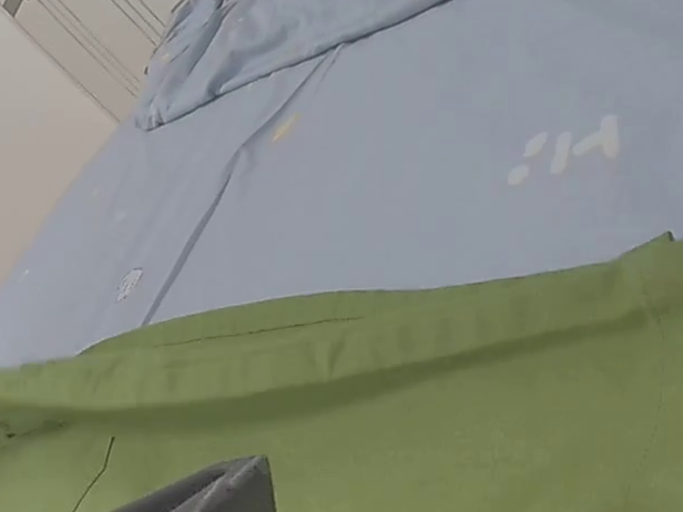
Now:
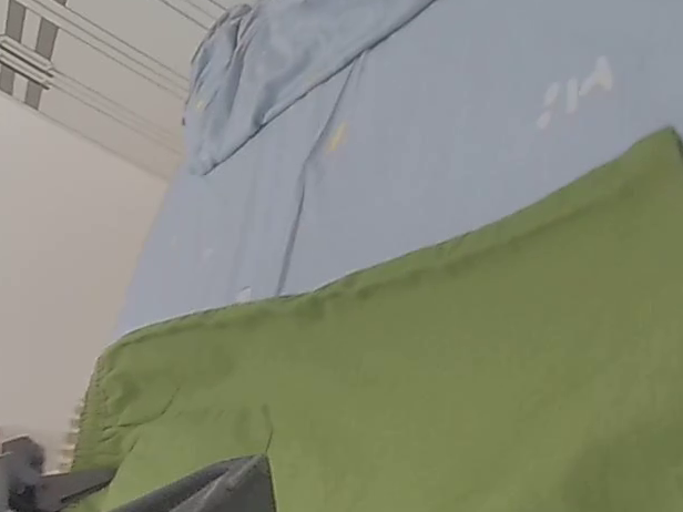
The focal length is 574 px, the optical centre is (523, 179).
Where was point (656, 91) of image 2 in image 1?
[676, 174]
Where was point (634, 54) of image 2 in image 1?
[655, 121]
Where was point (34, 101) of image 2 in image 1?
[13, 7]
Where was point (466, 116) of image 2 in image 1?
[430, 144]
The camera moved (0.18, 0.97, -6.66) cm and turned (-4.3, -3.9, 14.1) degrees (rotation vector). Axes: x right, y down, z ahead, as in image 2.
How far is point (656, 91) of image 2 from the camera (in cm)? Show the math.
In image 1: (676, 174)
Lens distortion: small
With the camera's turn undone = (676, 174) rotated by (4.3, 3.9, -14.1) degrees = (708, 88)
Disparity in x = 708 - 656 = 52 px
Pixels from centre = 708 - 523 = 185 px
Depth = (focal length × move right - pixels from centre × move ahead) / disparity = (574 × 0.18 - 185 × (-6.66)) / 52 = (103.32 - (-1232.1)) / 52 = 1335.42 / 52 = 25.7 cm
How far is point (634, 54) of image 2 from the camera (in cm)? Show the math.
In image 1: (655, 121)
Lens distortion: small
With the camera's turn undone = (655, 121) rotated by (4.3, 3.9, -14.1) degrees = (674, 40)
Disparity in x = 674 - 634 = 40 px
Pixels from centre = 674 - 523 = 151 px
Depth = (focal length × move right - pixels from centre × move ahead) / disparity = (574 × 0.18 - 151 × (-6.66)) / 40 = (103.32 - (-1005.66)) / 40 = 1108.98 / 40 = 27.7 cm
